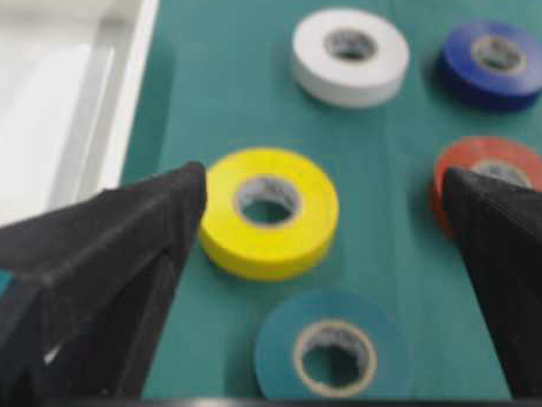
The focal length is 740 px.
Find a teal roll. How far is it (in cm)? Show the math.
Location: (280, 353)
Edge pixels: (256, 345), (405, 343)
Apparent span = √((405 - 256)² + (345 - 343)²) = 149 px
Real span ≈ 6.8 cm
Distance = focal length · real span / apparent span = 740 · 6.8 / 149 = 33.8 cm
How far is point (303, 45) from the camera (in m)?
0.475
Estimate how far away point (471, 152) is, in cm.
43.1
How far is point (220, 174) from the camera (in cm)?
39.5
